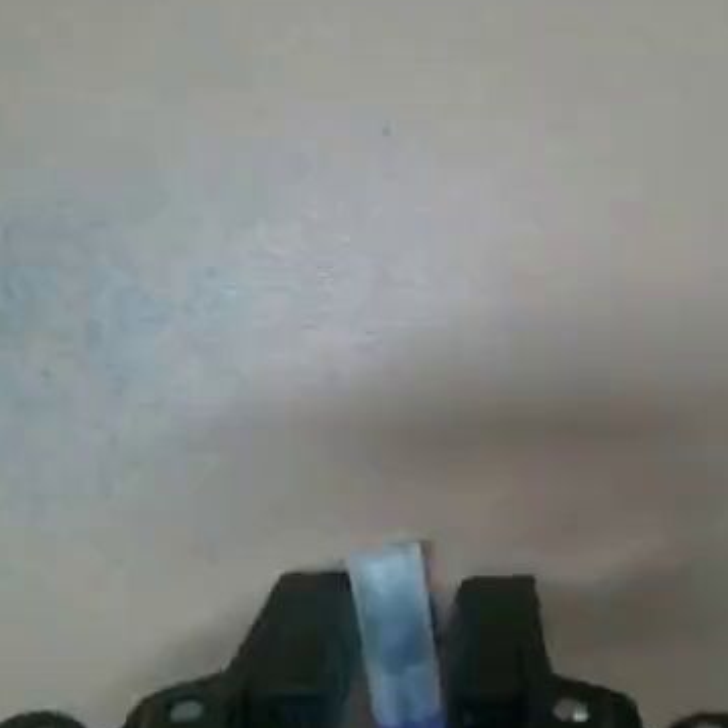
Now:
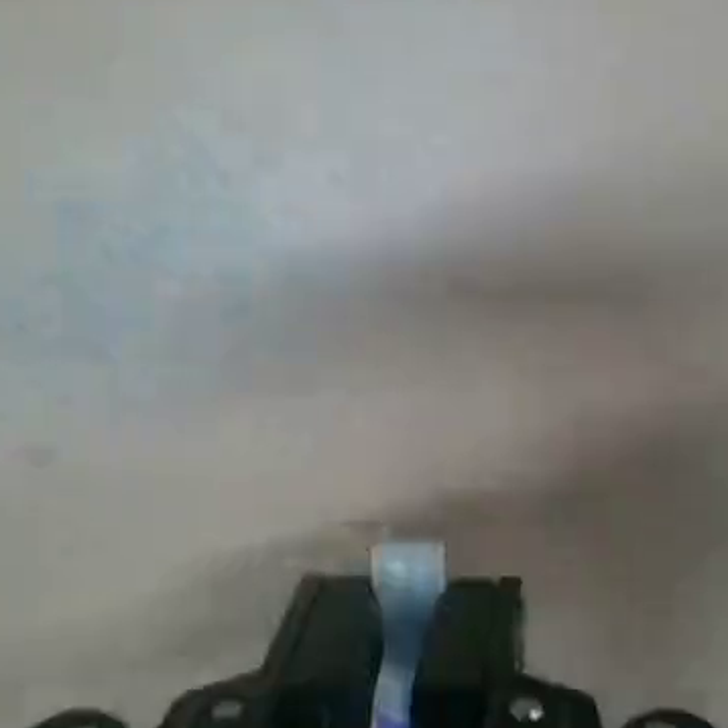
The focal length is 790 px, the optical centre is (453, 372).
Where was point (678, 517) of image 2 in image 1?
[644, 609]
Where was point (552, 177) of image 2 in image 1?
[468, 214]
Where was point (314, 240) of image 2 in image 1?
[201, 295]
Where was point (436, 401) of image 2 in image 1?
[346, 478]
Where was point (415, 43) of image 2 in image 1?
[311, 76]
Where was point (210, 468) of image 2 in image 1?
[79, 571]
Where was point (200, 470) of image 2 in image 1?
[67, 574]
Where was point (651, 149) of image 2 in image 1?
[578, 179]
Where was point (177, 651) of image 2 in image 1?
out of view
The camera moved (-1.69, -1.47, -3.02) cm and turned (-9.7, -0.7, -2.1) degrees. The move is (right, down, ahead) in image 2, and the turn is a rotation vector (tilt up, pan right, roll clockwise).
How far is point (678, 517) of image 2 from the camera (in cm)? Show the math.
In image 1: (644, 609)
Lens distortion: small
With the camera's turn undone = (644, 609) rotated by (9.7, 0.7, 2.1) degrees = (641, 476)
Parallax in y = 476 - 517 = -41 px
Pixels from centre = 476 - 372 = 104 px
Depth = (focal length * move down - pixels from centre * move ahead) / parallax = (790 * (-1.47) - 104 * (-3.02)) / (-41) = (-1161.3 - (-314.08)) / (-41) = -847.22 / (-41) = 20.7 cm
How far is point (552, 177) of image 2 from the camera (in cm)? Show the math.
In image 1: (468, 214)
Lens distortion: small
With the camera's turn undone = (468, 214) rotated by (9.7, 0.7, 2.1) degrees = (487, 69)
Parallax in y = 69 - 177 = -108 px
Pixels from centre = 69 - 372 = -303 px
Depth = (focal length * move down - pixels from centre * move ahead) / parallax = (790 * (-1.47) - (-303) * (-3.02)) / (-108) = (-1161.3 - 915.06) / (-108) = -2076.36 / (-108) = 19.2 cm
